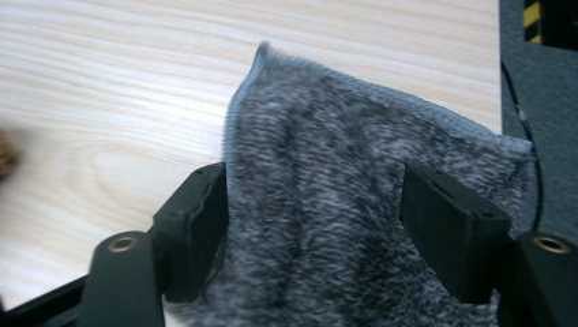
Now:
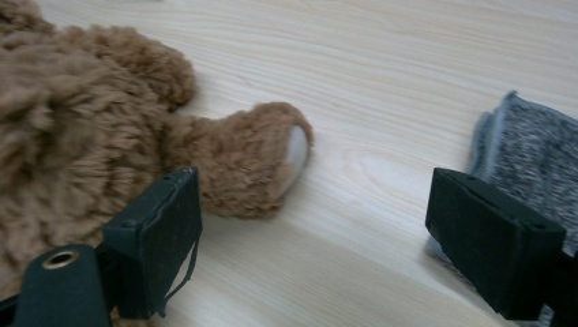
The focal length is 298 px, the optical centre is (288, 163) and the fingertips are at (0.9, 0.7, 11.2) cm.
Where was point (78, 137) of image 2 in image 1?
out of view
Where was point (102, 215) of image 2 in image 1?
out of view
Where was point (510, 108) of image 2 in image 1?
[265, 66]
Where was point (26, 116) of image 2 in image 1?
out of view
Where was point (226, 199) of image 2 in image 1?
out of view
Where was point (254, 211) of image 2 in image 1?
out of view
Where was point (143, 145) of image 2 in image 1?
out of view
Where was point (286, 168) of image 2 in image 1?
out of view
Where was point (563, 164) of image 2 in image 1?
[311, 138]
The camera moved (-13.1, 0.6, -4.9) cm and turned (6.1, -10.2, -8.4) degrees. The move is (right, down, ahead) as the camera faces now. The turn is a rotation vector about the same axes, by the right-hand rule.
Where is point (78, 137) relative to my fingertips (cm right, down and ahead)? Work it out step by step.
Same point in image 1: out of view, so can't triangulate
Depth by eye ~ 13.3 cm
Right of the camera = (x - centre x) * depth / focal length = (78 - 288) * 13.3 / 298 = -9.4 cm
Down from the camera = (y - centre y) * depth / focal length = (137 - 163) * 13.3 / 298 = -1.2 cm
From the fingertips = (right, down, depth) - fingertips = (-9.4, -1.2, 13.3) - (0.9, 0.7, 11.2) = (-10.3, -1.9, 2.1) cm
Between the fingers? no
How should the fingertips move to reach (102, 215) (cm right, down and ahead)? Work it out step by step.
Same point in image 1: out of view, so can't triangulate
Depth by eye ~ 13.2 cm
Right of the camera = (x - centre x) * depth / focal length = (102 - 288) * 13.2 / 298 = -8.2 cm
Down from the camera = (y - centre y) * depth / focal length = (215 - 163) * 13.2 / 298 = 2.3 cm
From the fingertips = (right, down, depth) - fingertips = (-8.2, 2.3, 13.2) - (0.9, 0.7, 11.2) = (-9.1, 1.6, 2.0) cm
Between the fingers? no
